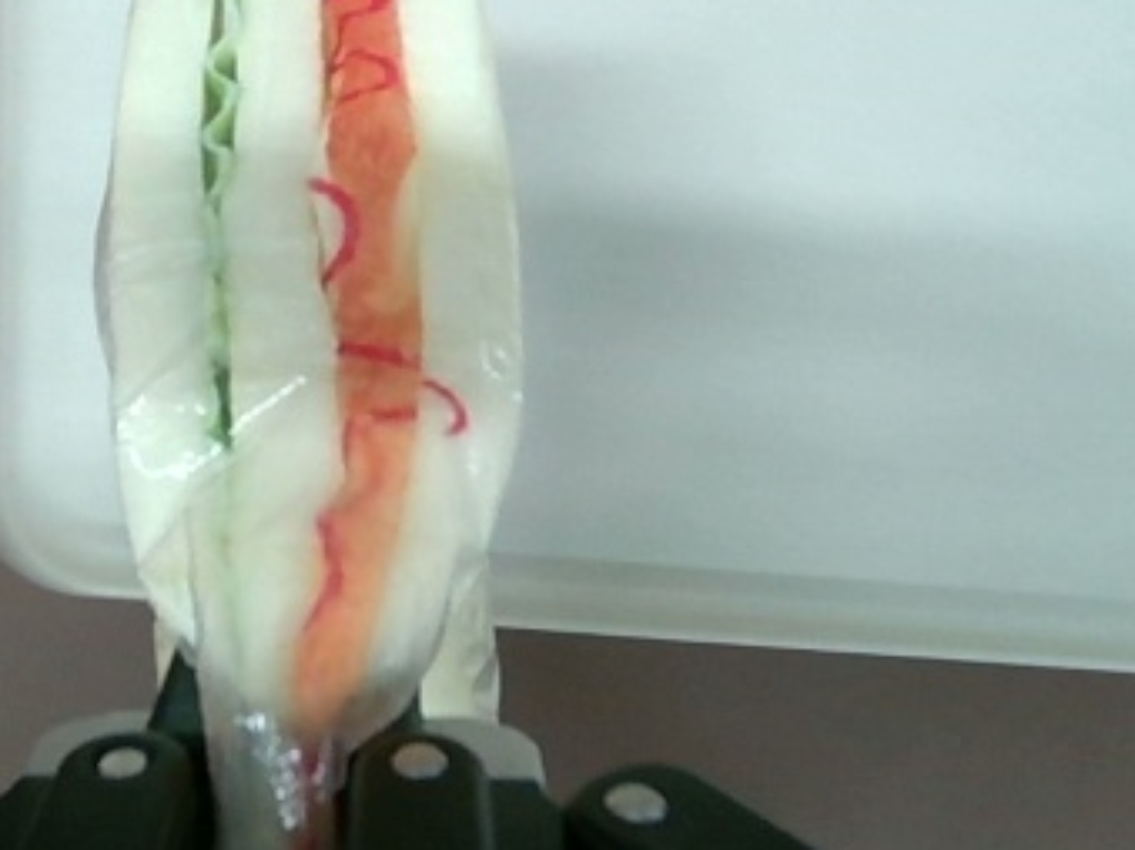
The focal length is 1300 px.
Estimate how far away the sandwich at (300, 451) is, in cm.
15.0
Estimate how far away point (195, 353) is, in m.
0.152
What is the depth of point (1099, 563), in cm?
38.7
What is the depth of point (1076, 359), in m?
0.372
